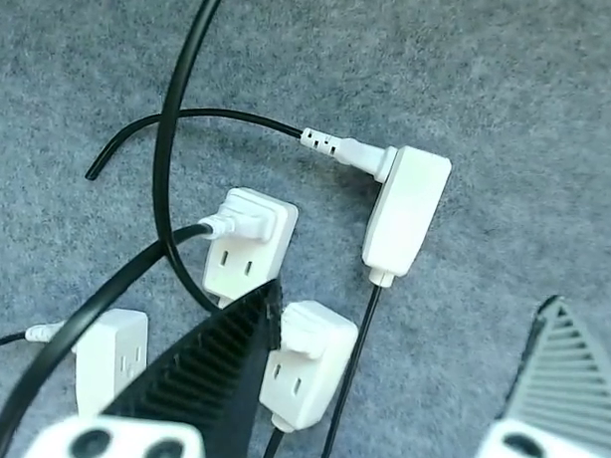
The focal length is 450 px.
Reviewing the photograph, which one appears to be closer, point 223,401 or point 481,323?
point 223,401

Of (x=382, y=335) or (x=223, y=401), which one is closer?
(x=223, y=401)

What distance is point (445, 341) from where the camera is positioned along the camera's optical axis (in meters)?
0.193

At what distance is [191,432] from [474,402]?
0.153 meters

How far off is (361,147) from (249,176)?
0.058 metres

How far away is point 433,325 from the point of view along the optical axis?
19.3 centimetres

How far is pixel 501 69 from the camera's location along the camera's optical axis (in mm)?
183

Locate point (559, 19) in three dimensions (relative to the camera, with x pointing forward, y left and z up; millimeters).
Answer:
(178, -100, 82)

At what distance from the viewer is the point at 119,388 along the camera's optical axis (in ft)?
0.664

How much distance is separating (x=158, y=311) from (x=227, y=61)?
12.3 centimetres

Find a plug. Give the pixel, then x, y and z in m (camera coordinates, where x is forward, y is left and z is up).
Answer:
[407,205], at (0.167, -0.038, 0.009)

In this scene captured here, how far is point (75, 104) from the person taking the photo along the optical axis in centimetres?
22.2

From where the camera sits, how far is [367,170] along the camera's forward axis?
6.84 inches

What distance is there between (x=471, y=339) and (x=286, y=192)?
102 millimetres

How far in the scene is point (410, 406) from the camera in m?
0.197

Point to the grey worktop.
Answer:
(502, 82)

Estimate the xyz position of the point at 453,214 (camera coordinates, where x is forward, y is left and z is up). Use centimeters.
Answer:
(18.9, -6.2, 0.6)

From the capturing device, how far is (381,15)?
7.50 inches
